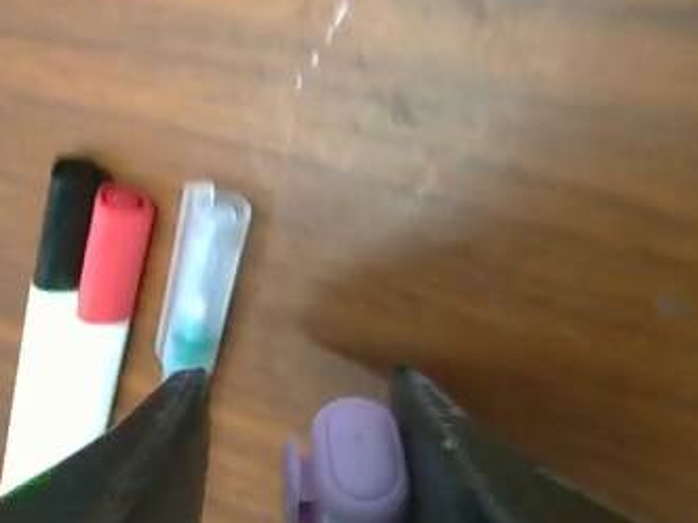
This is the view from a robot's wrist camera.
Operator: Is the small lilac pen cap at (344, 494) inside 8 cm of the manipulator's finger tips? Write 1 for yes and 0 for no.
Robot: 1
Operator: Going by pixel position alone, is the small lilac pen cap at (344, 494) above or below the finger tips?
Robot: below
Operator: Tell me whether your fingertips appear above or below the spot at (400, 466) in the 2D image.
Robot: above
